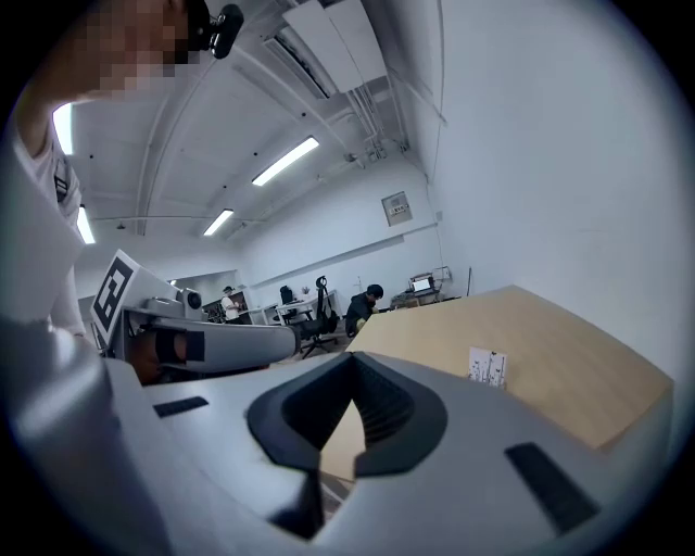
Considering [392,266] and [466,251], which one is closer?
[466,251]

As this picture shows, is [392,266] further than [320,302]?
Yes

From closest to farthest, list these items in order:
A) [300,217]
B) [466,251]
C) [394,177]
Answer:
[466,251] → [394,177] → [300,217]

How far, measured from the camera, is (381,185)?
2758 millimetres

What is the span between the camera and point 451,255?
2.498 meters

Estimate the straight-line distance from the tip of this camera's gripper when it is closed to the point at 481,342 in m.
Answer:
0.604

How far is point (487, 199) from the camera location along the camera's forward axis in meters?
0.850

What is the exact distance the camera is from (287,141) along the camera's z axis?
2023 mm

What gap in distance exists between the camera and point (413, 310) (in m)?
1.011

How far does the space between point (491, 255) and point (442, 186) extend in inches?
46.61

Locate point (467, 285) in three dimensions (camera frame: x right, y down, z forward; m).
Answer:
(1.576, 0.129, 1.950)

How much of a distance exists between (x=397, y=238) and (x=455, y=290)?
142.0cm

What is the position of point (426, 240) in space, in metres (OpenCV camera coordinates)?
(1.306, -0.611, 2.676)

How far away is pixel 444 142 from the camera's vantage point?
3.585ft

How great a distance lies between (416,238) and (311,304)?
2.300 m

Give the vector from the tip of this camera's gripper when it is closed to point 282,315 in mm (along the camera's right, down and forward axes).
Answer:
(-1661, 922, 3656)

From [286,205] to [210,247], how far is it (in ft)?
8.836

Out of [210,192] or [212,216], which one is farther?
[212,216]

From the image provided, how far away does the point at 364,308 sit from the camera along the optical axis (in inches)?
83.00

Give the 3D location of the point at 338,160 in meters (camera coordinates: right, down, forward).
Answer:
(-0.239, -2.123, 2.642)

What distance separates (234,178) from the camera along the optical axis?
242.8 centimetres

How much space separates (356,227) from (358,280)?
1070 millimetres

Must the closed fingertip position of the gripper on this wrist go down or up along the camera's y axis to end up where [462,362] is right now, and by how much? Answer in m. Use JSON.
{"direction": "down", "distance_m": 0.210}

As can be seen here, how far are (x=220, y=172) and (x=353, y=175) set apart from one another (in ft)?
8.063

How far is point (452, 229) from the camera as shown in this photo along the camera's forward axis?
2017 millimetres

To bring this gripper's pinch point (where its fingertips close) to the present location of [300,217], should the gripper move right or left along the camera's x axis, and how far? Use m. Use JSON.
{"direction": "left", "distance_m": 1.163}

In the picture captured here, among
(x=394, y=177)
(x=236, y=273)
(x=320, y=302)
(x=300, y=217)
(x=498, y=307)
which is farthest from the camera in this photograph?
(x=236, y=273)
